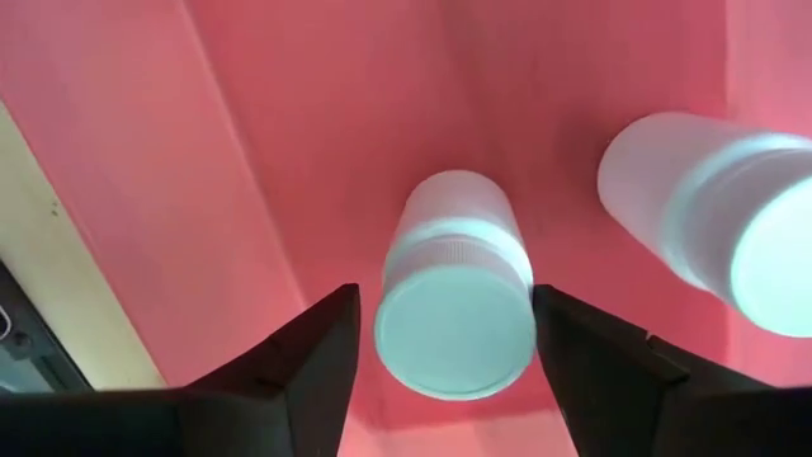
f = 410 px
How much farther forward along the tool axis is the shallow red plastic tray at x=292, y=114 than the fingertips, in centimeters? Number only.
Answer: 5.6
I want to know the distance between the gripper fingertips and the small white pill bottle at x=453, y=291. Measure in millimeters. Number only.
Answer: 24
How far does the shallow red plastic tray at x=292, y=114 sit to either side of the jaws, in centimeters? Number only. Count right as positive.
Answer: -5.4
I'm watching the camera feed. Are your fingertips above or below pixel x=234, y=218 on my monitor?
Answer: below
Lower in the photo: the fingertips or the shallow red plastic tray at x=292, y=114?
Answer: the fingertips
